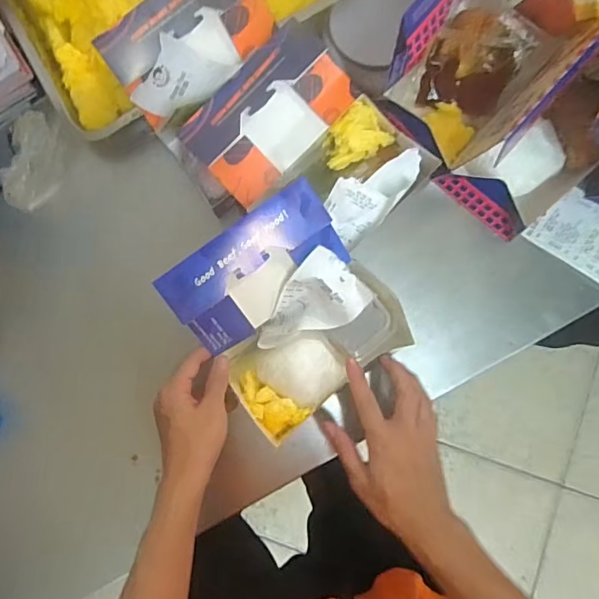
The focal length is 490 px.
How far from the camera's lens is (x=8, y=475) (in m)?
0.579

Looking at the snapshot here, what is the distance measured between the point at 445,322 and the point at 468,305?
1.23 inches

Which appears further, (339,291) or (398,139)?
(398,139)

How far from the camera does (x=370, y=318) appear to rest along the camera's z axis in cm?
52.3

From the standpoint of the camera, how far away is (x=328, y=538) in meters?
0.877

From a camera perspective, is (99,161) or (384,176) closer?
(384,176)

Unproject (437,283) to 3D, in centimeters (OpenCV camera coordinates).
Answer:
(14.7, -2.0, 56.9)

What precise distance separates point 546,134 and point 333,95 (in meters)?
0.222

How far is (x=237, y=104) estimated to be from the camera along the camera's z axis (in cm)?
48.3

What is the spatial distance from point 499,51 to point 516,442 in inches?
44.21

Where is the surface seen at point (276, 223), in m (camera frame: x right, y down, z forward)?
(-0.024, -0.073, 0.452)

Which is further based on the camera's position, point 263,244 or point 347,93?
point 347,93

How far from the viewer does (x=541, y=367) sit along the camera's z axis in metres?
1.354

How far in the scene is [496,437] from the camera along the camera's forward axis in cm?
137.2

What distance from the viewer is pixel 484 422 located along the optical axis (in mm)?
1363

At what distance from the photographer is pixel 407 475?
1.513ft

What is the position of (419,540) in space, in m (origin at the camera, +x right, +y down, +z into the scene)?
(0.098, 0.203, 0.451)

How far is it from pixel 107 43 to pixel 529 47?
423mm

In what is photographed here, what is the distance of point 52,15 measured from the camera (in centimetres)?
53.3

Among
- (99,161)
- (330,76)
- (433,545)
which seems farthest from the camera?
(99,161)

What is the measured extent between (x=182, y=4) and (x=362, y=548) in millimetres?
836

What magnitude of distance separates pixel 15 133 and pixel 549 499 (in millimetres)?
1491

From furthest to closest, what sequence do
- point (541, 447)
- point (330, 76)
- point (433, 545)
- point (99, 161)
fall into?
point (541, 447), point (99, 161), point (330, 76), point (433, 545)
